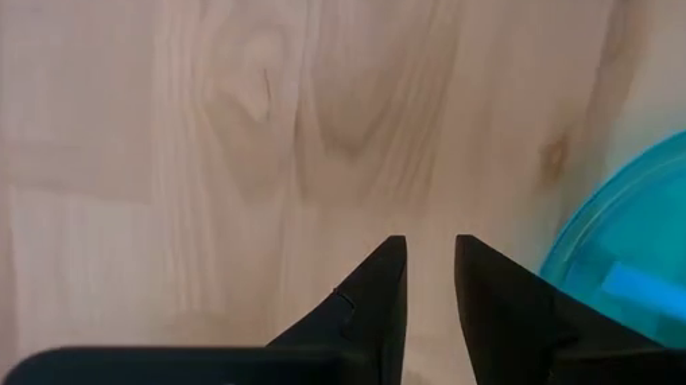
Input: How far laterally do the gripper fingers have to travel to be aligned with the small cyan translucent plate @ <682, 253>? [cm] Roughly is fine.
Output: About 9 cm right.
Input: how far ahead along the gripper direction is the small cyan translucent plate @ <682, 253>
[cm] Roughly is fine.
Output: Approx. 4 cm.
